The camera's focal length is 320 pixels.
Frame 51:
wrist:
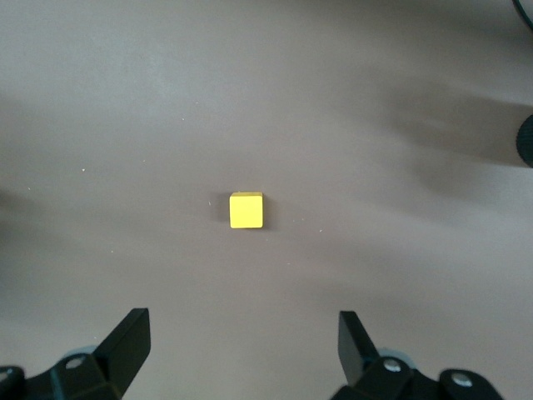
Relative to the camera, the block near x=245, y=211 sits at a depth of 49 cm.
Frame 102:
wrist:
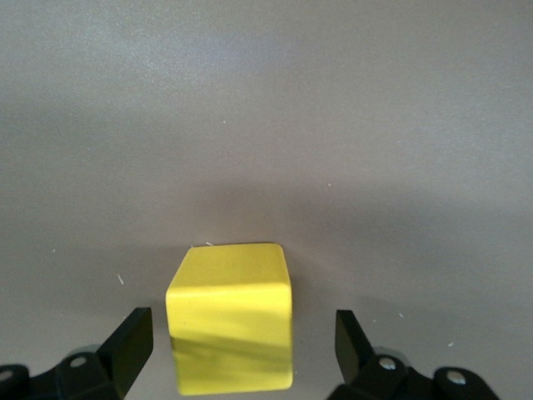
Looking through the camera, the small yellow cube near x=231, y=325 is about 13 cm away.
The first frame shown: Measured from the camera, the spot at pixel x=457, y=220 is 54 cm away.
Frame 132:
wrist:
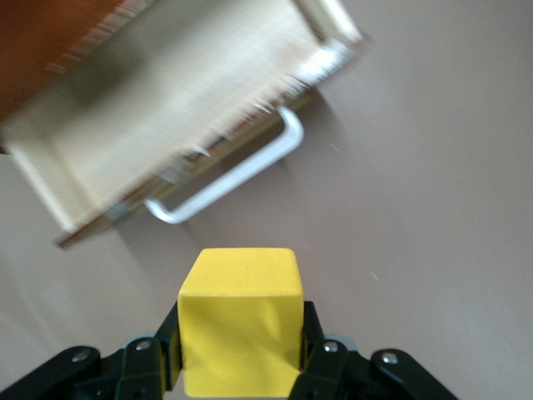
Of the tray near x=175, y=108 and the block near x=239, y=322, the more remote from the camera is the tray.
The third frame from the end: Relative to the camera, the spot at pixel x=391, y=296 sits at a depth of 56 cm.
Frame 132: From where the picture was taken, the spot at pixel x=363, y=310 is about 46 cm away.
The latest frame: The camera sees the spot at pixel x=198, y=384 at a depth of 13 cm.
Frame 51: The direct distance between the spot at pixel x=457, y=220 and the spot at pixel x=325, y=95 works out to 30 cm.
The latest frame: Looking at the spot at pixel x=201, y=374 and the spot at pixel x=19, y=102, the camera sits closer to the spot at pixel x=201, y=374.
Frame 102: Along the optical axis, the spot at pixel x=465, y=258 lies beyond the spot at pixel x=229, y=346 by 5 cm.
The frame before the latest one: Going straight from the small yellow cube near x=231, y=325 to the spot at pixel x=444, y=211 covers 12 cm.
